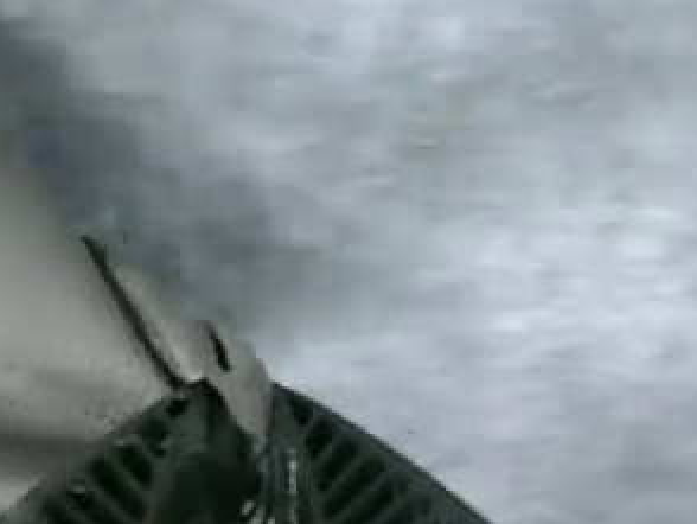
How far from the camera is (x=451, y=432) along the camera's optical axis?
18.8 cm

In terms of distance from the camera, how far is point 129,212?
0.558ft

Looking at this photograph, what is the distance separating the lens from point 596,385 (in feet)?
0.60

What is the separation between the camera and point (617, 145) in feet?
0.55

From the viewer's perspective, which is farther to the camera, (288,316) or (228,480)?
(288,316)

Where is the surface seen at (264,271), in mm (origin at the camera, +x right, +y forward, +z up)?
(-14, 173, -2)

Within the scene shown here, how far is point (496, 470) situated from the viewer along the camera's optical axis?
0.19m

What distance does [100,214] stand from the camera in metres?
0.17

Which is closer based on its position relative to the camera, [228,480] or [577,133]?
[228,480]

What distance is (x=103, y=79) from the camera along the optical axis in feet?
0.52

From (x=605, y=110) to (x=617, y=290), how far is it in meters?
0.03

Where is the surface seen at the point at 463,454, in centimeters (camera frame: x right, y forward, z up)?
(2.0, 19.0, -3.4)

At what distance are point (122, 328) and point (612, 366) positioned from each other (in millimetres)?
83

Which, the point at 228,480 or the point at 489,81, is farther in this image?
the point at 489,81

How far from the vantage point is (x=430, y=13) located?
15.7 cm

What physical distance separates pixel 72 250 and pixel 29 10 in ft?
0.12

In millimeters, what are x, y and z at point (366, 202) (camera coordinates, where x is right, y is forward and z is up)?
(3, 168, 9)

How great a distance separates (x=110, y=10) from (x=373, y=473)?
8.0cm

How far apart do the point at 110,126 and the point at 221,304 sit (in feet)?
0.11

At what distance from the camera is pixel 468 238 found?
0.17 meters
